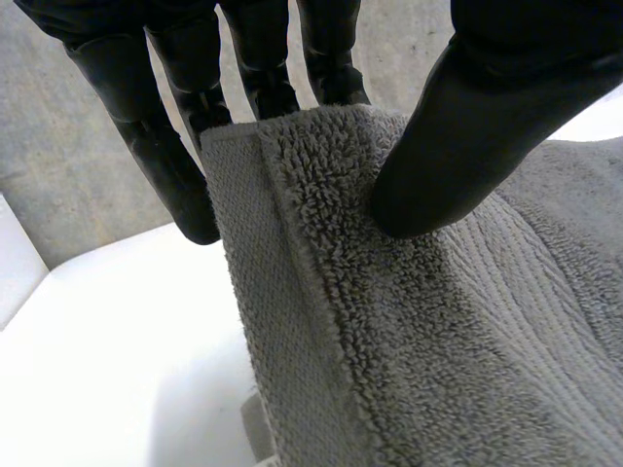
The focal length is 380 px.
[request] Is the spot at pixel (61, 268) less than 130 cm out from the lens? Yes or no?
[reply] yes
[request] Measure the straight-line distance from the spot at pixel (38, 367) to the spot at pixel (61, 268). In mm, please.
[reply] 240 mm
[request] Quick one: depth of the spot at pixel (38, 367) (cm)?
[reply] 34.7 cm
